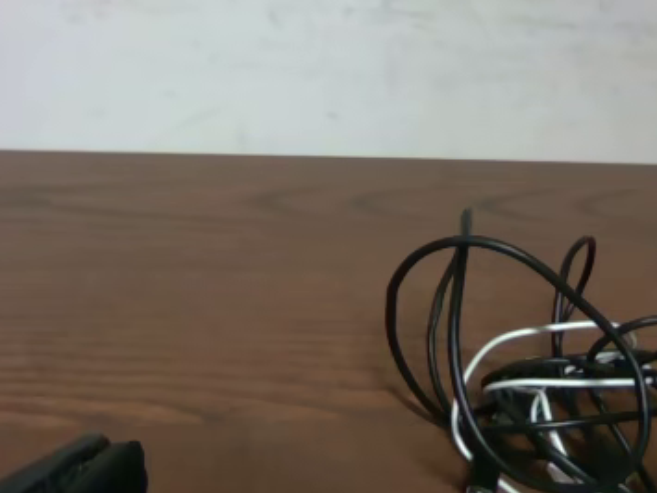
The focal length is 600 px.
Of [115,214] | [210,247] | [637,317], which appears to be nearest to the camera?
[637,317]

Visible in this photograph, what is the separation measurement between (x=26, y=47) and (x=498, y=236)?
445 millimetres

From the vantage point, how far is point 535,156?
0.62 m

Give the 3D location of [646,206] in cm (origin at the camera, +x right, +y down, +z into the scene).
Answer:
(30.0, -3.8, 53.3)

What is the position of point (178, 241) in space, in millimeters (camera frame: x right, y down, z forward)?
(-111, -3, 474)

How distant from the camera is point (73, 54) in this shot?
0.57 m

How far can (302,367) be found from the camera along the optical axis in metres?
0.35

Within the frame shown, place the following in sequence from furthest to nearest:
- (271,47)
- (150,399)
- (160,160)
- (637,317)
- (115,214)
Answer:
(160,160) → (271,47) → (115,214) → (637,317) → (150,399)

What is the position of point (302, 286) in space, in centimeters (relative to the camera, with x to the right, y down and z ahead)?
(-1.6, 2.8, 42.4)

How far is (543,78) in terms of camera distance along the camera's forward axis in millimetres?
575

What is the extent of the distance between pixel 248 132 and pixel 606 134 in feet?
1.21

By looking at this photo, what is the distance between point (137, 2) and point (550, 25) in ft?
1.22

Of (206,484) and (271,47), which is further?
(271,47)

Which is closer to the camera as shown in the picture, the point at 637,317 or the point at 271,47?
the point at 637,317

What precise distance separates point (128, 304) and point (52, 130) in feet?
0.92

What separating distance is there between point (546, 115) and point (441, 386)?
377mm

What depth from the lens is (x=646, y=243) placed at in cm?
47.5

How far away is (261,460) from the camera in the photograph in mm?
297

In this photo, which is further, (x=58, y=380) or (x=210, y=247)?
(x=210, y=247)

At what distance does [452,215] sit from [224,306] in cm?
21.5

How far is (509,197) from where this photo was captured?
54.5 cm

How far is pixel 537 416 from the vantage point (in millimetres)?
274

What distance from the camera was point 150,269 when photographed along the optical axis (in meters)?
0.44
